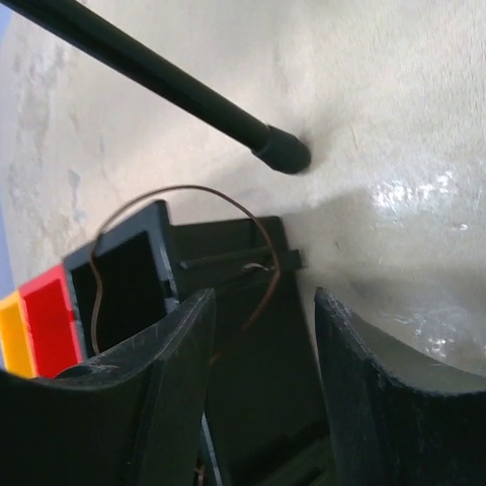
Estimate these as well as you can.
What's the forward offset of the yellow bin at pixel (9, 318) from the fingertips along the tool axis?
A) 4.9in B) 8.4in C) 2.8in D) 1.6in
A)
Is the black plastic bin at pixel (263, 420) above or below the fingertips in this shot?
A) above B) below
B)
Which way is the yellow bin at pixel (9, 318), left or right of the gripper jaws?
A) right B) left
B)
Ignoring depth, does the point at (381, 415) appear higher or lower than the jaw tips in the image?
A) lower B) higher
A)
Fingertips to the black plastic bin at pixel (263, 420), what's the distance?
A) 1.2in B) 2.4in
B)
